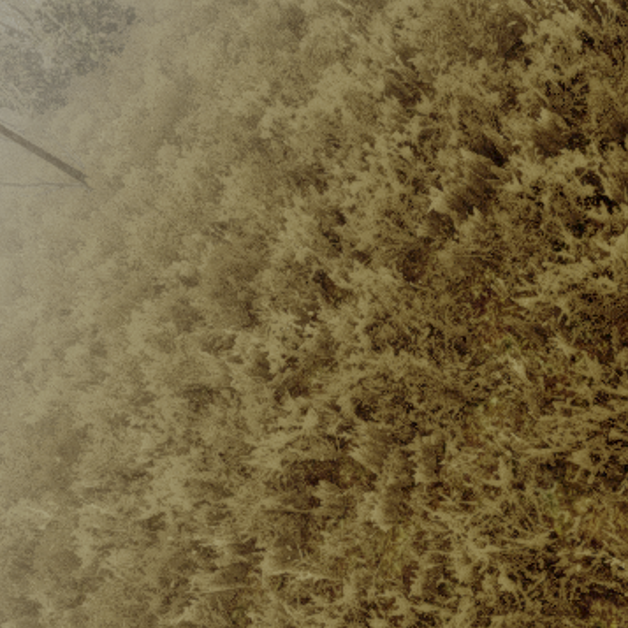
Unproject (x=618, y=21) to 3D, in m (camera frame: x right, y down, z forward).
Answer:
(2.17, -2.08, 3.72)

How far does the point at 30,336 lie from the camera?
30.5 feet

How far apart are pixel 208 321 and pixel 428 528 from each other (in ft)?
9.26

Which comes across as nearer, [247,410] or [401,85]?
[247,410]

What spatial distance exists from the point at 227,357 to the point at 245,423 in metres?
0.83

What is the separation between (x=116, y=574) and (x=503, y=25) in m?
5.45

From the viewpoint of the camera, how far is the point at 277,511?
396cm

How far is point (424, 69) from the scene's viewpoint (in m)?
4.80

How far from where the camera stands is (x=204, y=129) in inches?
294

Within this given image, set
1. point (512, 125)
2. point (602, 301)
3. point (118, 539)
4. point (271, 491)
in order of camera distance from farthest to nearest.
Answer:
point (118, 539) → point (271, 491) → point (512, 125) → point (602, 301)

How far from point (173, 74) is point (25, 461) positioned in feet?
20.5

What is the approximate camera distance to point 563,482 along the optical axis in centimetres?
288

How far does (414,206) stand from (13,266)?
965 centimetres

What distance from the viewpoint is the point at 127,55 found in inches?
445

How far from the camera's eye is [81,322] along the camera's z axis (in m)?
7.85

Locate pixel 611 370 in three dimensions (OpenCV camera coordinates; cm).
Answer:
(152, 28, 276)

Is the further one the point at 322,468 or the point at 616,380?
the point at 322,468

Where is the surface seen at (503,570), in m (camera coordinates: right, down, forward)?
(0.82, 1.10, 2.41)

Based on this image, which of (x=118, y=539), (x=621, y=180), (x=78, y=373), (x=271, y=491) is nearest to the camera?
(x=621, y=180)

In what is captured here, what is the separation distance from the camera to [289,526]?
389cm

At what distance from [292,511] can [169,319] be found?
2.77 meters

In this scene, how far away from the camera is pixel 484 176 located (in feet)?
13.1

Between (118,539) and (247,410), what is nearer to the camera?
(247,410)
